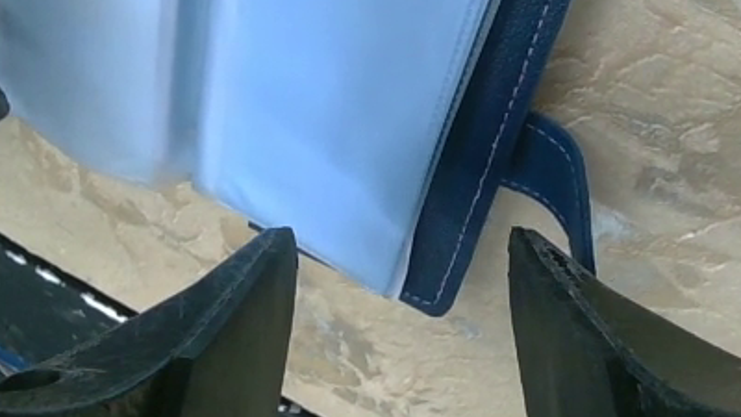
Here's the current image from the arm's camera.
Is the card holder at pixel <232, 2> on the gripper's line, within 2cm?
No
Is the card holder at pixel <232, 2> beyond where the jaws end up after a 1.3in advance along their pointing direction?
Yes
